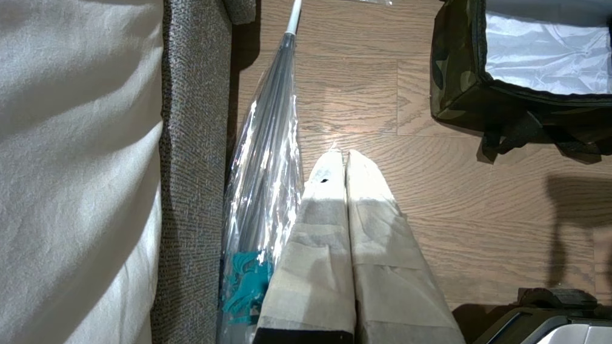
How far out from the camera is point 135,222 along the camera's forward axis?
0.263 m

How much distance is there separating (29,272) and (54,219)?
0.028 meters

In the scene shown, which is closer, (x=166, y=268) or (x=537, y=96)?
(x=166, y=268)

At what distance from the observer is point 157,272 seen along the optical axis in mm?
290

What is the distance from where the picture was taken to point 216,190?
18.53 inches

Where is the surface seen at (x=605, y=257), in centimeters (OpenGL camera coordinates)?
(47.0, -13.4, -61.0)

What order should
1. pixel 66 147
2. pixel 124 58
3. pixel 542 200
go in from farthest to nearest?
pixel 542 200 > pixel 124 58 > pixel 66 147

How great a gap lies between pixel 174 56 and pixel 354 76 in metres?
0.380

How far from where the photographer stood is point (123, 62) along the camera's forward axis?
250 millimetres

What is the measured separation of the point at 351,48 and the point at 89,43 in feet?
1.692

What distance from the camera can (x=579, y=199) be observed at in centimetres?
62.4

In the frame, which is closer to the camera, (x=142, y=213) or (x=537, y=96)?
(x=142, y=213)

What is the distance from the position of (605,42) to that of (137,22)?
736mm

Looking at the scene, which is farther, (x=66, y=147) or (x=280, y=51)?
(x=280, y=51)

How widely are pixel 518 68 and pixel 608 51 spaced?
5.95 inches

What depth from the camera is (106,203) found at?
0.750 feet

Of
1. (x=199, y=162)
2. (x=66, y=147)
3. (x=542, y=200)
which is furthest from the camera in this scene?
(x=542, y=200)

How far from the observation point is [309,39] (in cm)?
67.3

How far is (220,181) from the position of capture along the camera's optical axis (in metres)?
0.501

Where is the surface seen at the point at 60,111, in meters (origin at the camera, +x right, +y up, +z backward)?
(-0.121, 0.029, -0.191)

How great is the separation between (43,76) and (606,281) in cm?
75.8

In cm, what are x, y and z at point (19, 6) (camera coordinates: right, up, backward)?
(-12.0, 6.9, -16.4)

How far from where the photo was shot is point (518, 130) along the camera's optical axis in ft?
1.793
